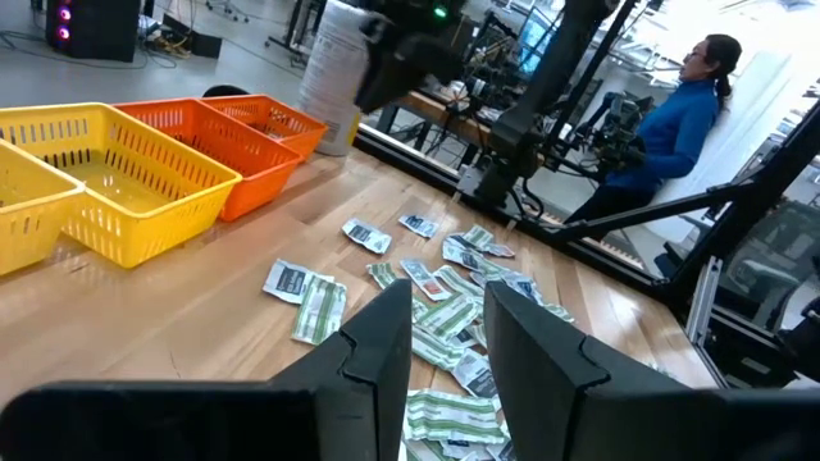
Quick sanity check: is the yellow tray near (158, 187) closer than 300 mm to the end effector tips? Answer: no
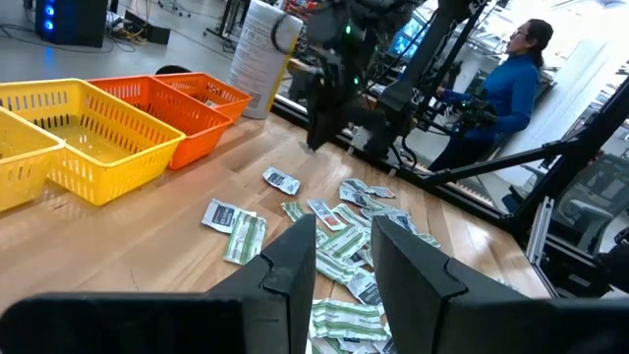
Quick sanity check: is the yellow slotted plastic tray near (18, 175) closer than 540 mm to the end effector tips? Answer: yes
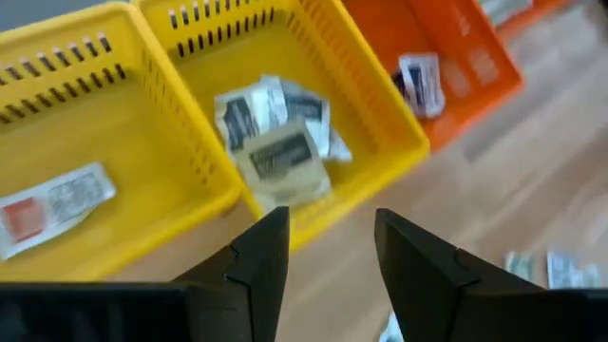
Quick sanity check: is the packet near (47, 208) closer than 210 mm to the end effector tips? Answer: yes
